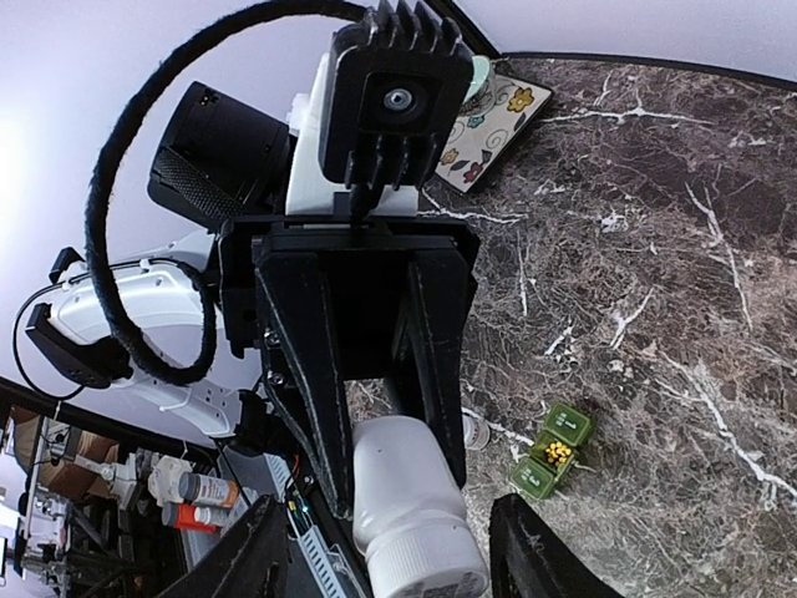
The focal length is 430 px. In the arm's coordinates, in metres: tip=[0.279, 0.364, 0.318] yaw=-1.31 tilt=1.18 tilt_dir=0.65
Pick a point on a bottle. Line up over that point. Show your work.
Bottle: pixel (414, 536)
Going straight down, the gripper lands at: (388, 516)
Gap right in the picture ≈ 0.013 m
Gap up in the picture ≈ -0.005 m
Picture right, in the arm's axes = (cos(yaw), sin(yaw)) = (cos(-1.31), sin(-1.31)) = (0.258, -0.966)
Picture up, in the arm's axes = (-sin(yaw), cos(yaw)) = (0.966, 0.258)
Move = gap right · picture right + gap up · picture up = 0.013 · (0.258, -0.966) + (-0.005) · (0.966, 0.258) = (-0.001, -0.014) m
New position = tip + move = (0.279, 0.364) + (-0.001, -0.014) = (0.278, 0.350) m
Distance to move = √((-0.001)² + (-0.014)²) = 0.014 m
Lined up before moving (within 0.02 m)? 0.014 < 0.02, so yes
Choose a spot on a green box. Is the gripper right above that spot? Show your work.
Green box: pixel (570, 426)
Going straight down, the gripper lands at: (388, 516)
Gap right in the picture ≈ -0.047 m (measured in the arm's xy plane; from this camera angle, the point appears right of the landing spot)
Gap up in the picture ≈ 0.087 m
Picture right, in the arm's axes = (cos(yaw), sin(yaw)) = (cos(-1.31), sin(-1.31)) = (0.258, -0.966)
Picture up, in the arm's axes = (-sin(yaw), cos(yaw)) = (0.966, 0.258)
Move = gap right · picture right + gap up · picture up = -0.047 · (0.258, -0.966) + 0.087 · (0.966, 0.258) = (0.072, 0.068) m
New position = tip + move = (0.279, 0.364) + (0.072, 0.068) = (0.351, 0.432) m
Distance to move = √(0.072² + 0.068²) = 0.099 m
Lined up (within 0.02 m)? 0.099 ≥ 0.02, so no
